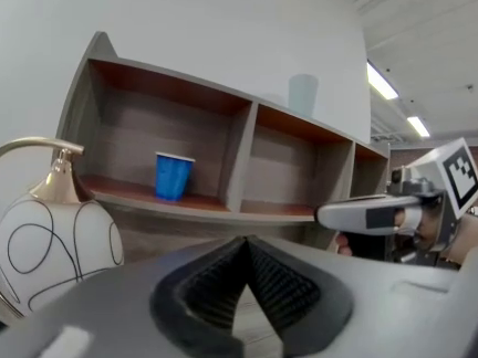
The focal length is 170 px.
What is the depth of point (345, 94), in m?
0.591
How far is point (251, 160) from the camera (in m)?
0.433
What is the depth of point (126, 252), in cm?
31.9
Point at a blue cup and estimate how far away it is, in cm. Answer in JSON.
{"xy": [174, 175], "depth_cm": 26.9}
